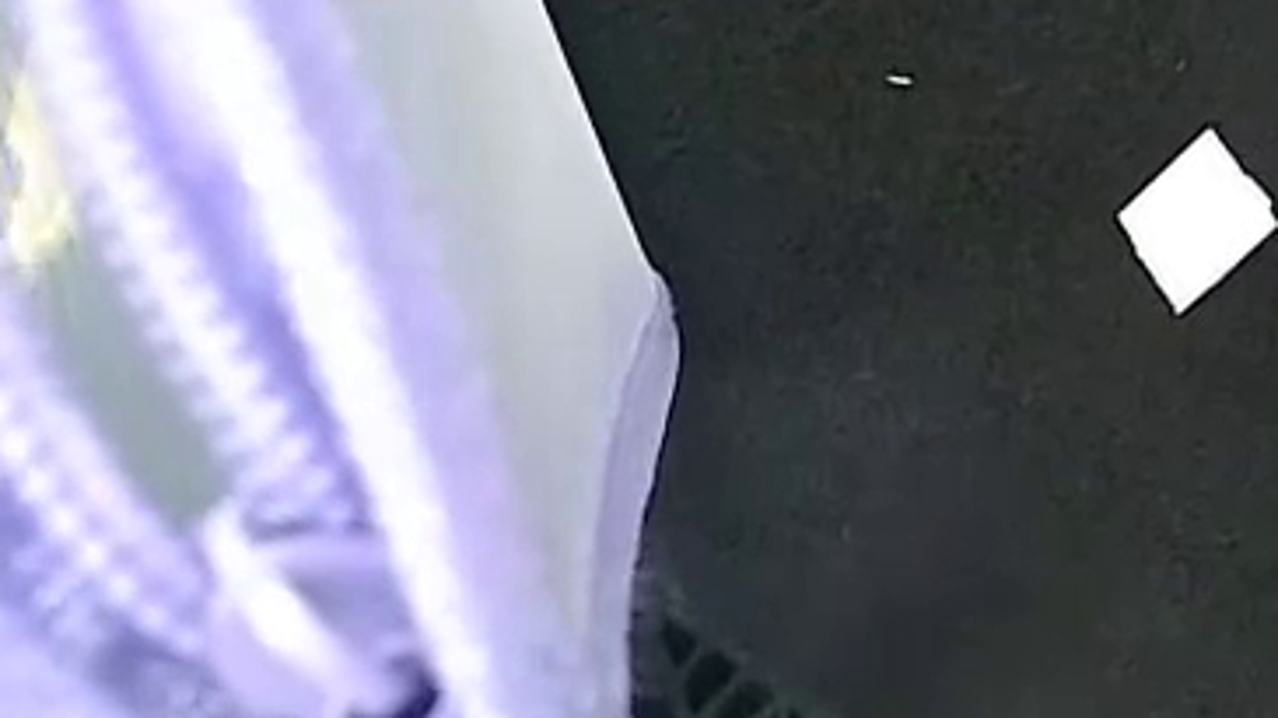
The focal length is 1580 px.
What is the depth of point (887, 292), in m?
0.274
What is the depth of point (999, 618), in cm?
28.5
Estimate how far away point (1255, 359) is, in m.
0.283
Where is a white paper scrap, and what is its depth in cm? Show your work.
Location: (1195, 215)
Opposite edges: (1141, 268), (1252, 171)
Apparent size = sqrt((1252 - 1141)**2 + (268 - 171)**2) = 147 px
Physical size ~ 2.5 cm
Depth = focal length * physical size / apparent size = 1580 * 2.5 / 147 = 26.9 cm
